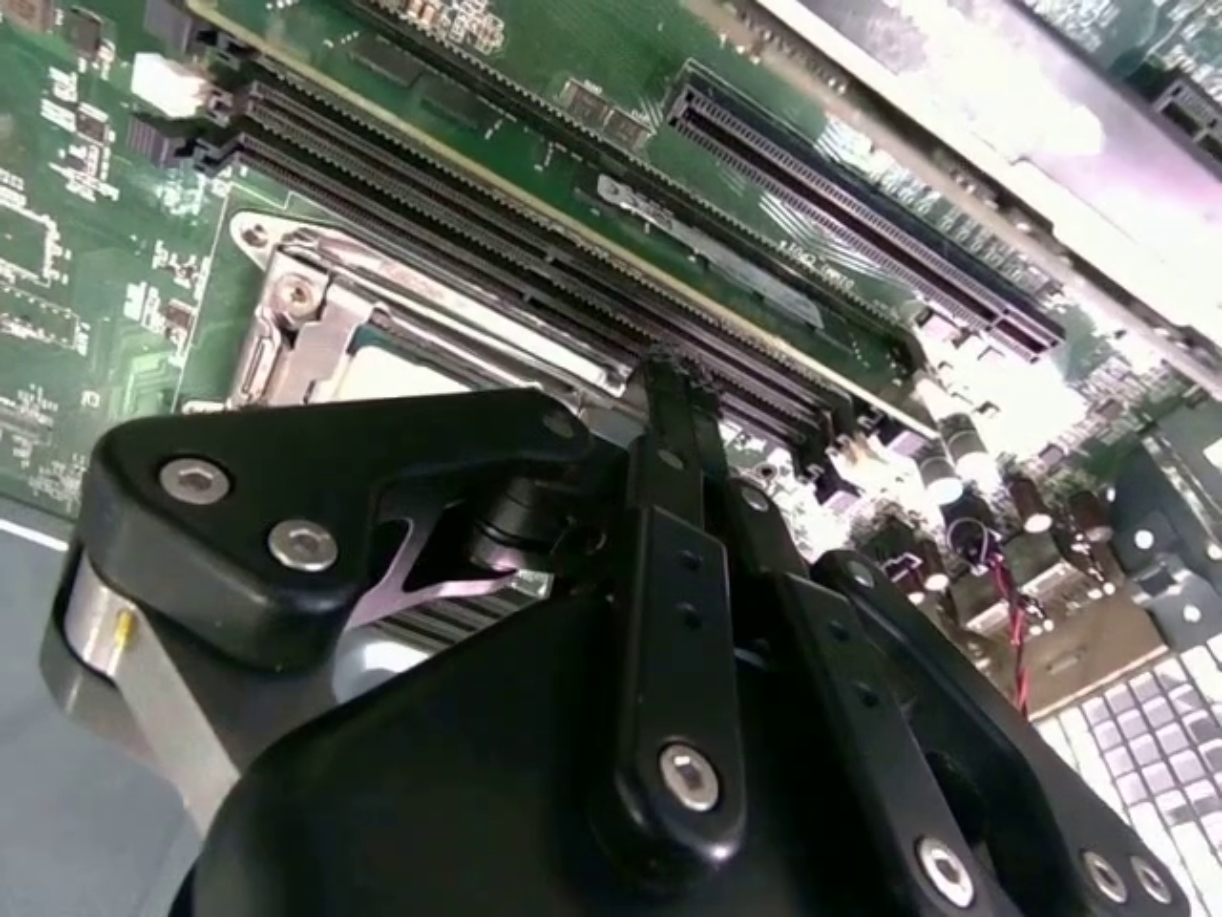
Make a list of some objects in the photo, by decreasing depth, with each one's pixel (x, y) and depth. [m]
cylindrical capacitor: [909, 583]; 0.196 m
cylindrical capacitor: [932, 570]; 0.192 m
cylindrical capacitor: [1087, 511]; 0.181 m
cylindrical capacitor: [970, 522]; 0.180 m
cylindrical capacitor: [1033, 514]; 0.176 m
cylindrical capacitor: [940, 478]; 0.175 m
cylindrical capacitor: [965, 447]; 0.171 m
cylindrical capacitor: [940, 404]; 0.147 m
black expansion slot: [396, 197]; 0.146 m
black expansion slot: [548, 121]; 0.135 m
black expansion slot: [715, 117]; 0.123 m
white plastic connector: [168, 86]; 0.118 m

